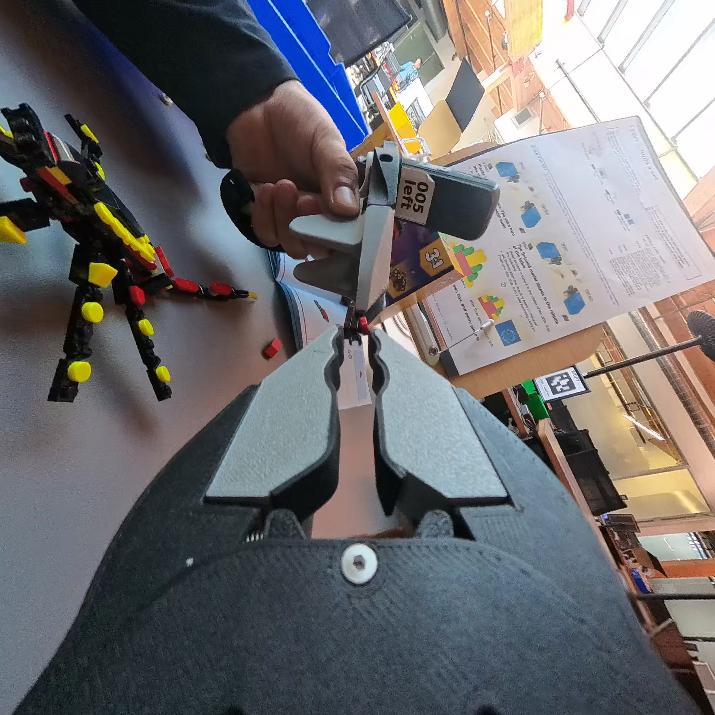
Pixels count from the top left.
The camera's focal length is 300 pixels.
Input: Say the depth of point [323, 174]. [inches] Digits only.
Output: 7.3
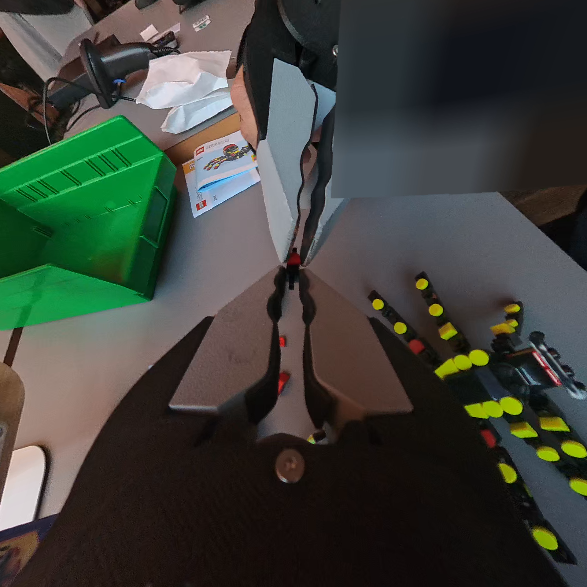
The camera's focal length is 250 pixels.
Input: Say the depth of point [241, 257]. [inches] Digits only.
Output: 10.9
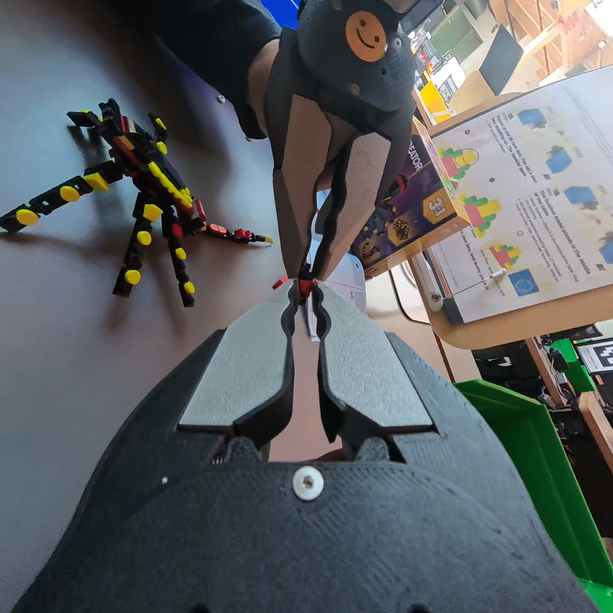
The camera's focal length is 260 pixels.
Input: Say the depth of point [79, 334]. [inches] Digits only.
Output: 5.6
